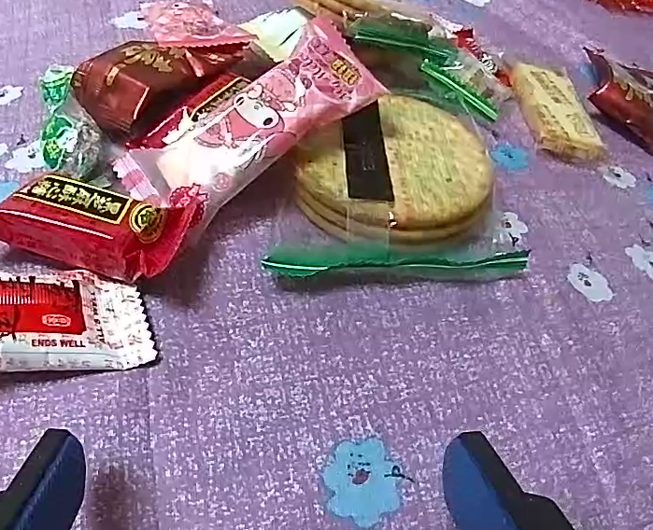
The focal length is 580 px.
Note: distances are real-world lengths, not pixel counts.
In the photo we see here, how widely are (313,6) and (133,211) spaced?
13.4cm

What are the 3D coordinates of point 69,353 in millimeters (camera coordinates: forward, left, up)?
(135, 66, -23)

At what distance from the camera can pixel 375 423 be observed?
145mm

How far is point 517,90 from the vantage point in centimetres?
27.1

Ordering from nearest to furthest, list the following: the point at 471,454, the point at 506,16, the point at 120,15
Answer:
the point at 471,454 → the point at 120,15 → the point at 506,16

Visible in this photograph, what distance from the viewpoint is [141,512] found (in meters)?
0.119

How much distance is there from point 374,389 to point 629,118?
21.9 cm

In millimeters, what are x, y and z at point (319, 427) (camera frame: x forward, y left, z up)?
(142, 1, -41)

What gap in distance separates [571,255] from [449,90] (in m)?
0.093

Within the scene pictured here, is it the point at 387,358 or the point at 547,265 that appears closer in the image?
the point at 387,358

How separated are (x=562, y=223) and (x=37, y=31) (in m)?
0.279

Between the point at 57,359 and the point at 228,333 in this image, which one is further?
the point at 228,333

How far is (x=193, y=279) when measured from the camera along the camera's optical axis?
169mm

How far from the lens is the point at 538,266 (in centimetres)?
19.6

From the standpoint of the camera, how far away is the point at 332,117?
0.602ft

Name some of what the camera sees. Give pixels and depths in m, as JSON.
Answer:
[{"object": "pink cartoon-printed packet", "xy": [263, 124], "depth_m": 0.177}, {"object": "white-and-red wafer packet", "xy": [10, 325], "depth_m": 0.129}, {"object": "red bar wrapper", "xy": [84, 223], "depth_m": 0.151}, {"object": "purple flowered tablecloth", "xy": [234, 386], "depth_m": 0.146}]

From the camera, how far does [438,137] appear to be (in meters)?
0.207

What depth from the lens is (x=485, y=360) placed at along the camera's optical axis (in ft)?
0.538
